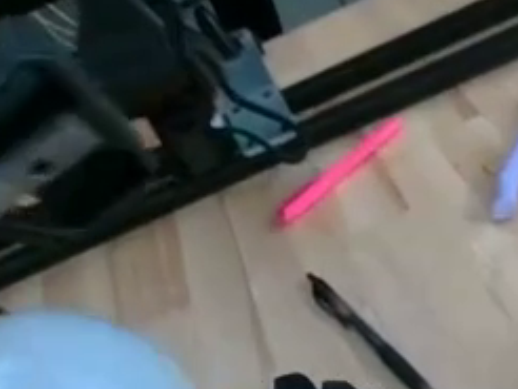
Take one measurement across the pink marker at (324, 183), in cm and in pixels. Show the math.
Real size ~ 11.9 cm
Edge pixels: (278, 222), (401, 120)
Apparent size = sqrt((401 - 278)**2 + (222 - 120)**2) = 160 px
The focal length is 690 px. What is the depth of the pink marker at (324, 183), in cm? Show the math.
Distance = focal length * real size / apparent size = 690 * 11.9 / 160 = 51.3 cm
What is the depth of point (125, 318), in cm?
48.8
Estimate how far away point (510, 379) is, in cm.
36.8
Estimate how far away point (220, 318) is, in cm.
45.9
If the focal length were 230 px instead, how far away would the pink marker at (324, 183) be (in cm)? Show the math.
Distance = focal length * real size / apparent size = 230 * 11.9 / 160 = 17.1 cm
